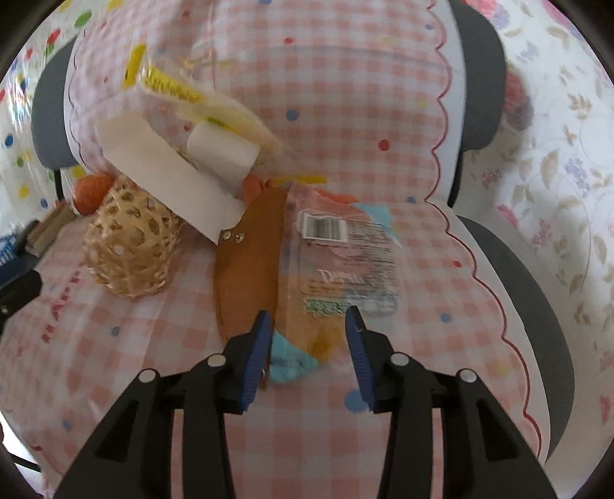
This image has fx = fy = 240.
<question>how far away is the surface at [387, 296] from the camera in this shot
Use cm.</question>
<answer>15.9 centimetres</answer>
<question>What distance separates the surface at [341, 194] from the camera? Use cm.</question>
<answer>29.0 centimetres</answer>
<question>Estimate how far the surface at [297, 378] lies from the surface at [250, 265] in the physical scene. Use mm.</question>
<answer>78 millimetres</answer>
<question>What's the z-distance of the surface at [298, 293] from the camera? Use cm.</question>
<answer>14.4 centimetres</answer>
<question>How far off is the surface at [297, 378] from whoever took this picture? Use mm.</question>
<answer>125 millimetres</answer>
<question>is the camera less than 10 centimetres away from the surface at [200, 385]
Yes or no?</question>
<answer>yes</answer>
